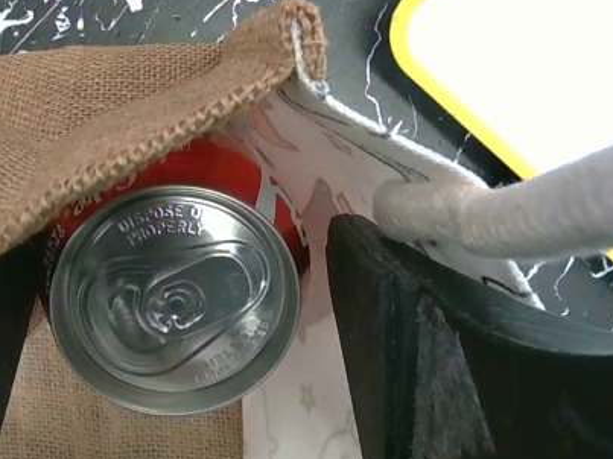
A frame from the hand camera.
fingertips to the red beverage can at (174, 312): 25 mm
